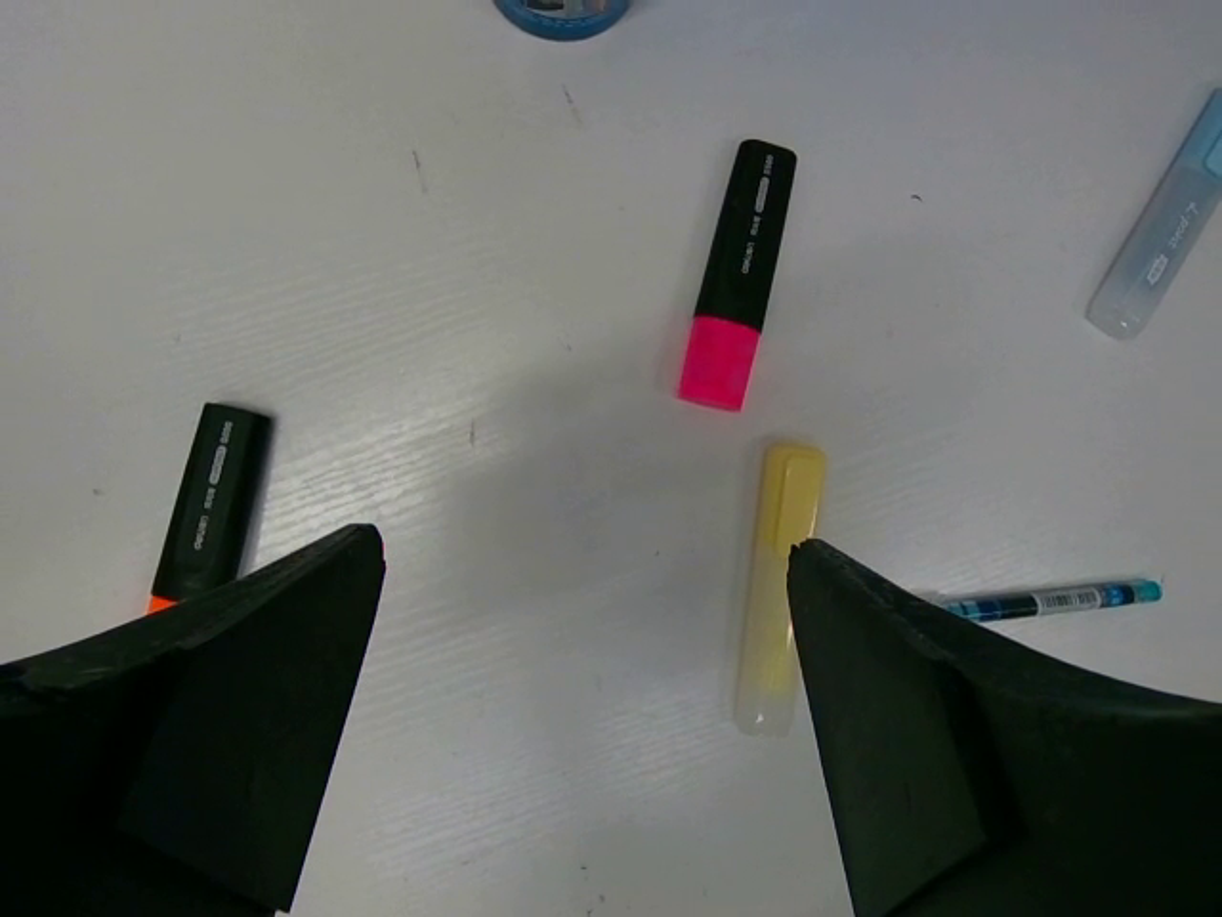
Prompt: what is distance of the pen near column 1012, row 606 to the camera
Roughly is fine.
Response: ~32 cm.

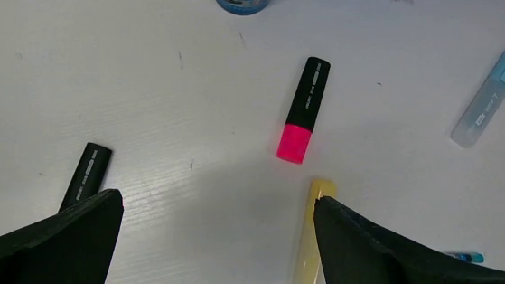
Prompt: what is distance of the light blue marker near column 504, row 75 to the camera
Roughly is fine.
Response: ~35 cm.

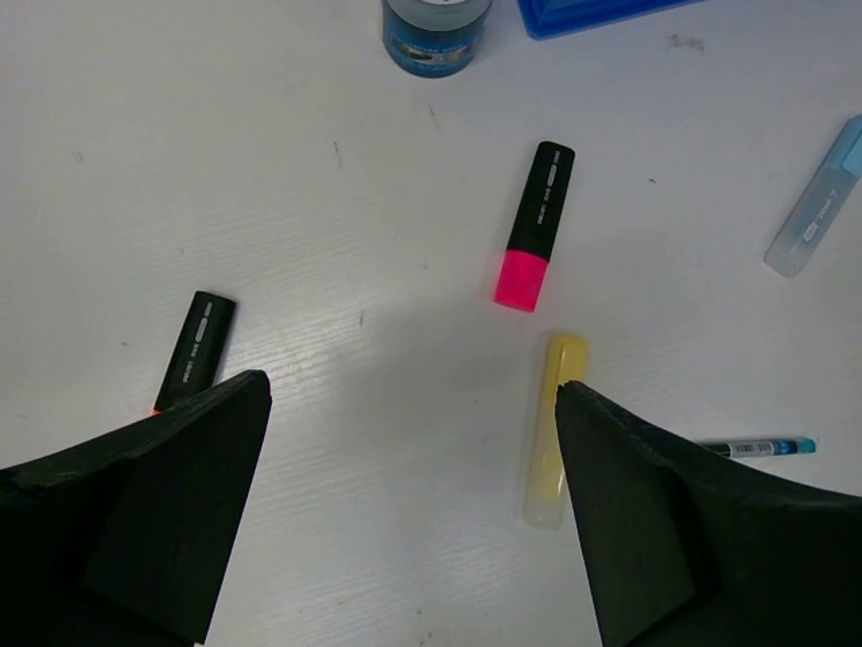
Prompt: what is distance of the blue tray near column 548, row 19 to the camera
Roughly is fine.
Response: ~32 cm.

